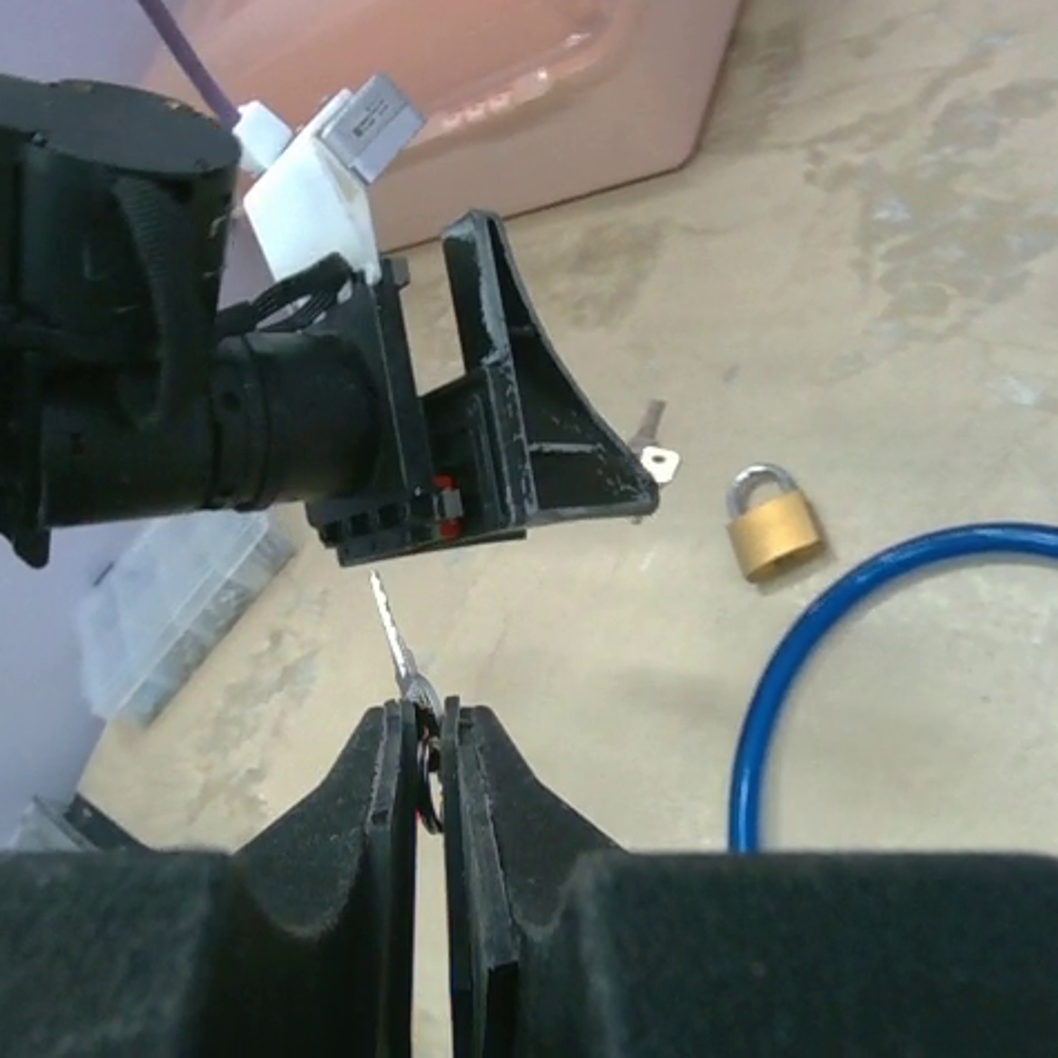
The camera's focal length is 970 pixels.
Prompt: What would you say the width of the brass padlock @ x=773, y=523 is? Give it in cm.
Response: About 3.6 centimetres

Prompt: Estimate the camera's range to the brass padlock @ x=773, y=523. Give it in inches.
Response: About 17.0 inches

